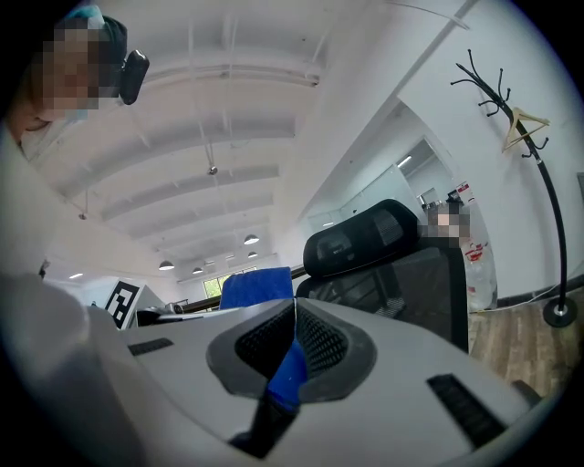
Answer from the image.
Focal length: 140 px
Q1. Does the photo show a chair?
A1. Yep.

Q2. Need the closer of the cloth at [255, 290] and pixel [338, 212] to the camera. Reply in plain English. Don't guess: give "unknown" if it isn't shown.
A2. Of the cloth at [255, 290] and pixel [338, 212], nearest the camera position is the cloth at [255, 290].

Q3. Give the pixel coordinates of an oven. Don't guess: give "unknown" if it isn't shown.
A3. unknown

Q4. From this vantage point, how far off is pixel [397, 234]? Reply in plain English.
A4. From the viewpoint of this photo, pixel [397, 234] is 0.33 meters away.

